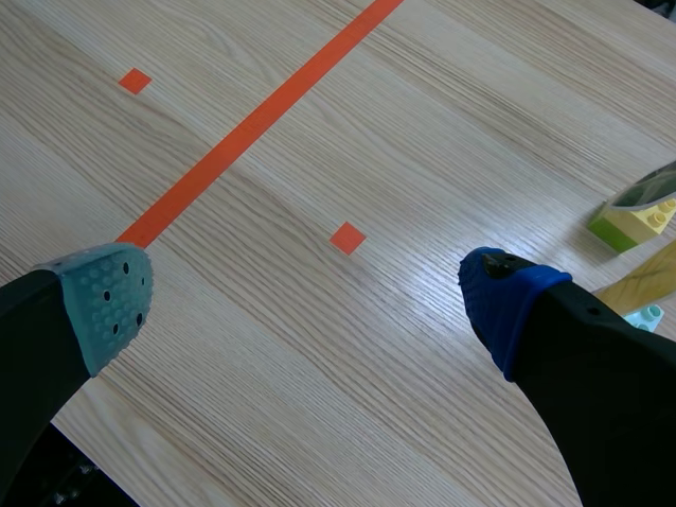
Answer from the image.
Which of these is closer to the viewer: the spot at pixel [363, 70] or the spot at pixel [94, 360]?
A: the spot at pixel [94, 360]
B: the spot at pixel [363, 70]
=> A
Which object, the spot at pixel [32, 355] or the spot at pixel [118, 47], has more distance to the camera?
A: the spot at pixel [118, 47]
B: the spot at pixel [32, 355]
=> A
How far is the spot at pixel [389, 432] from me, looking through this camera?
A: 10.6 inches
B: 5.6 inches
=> A
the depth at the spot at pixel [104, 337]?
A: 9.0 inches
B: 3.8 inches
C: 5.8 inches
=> B
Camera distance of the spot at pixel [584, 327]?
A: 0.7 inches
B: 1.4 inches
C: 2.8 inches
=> C
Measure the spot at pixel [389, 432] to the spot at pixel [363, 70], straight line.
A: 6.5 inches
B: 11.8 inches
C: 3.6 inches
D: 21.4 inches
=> B
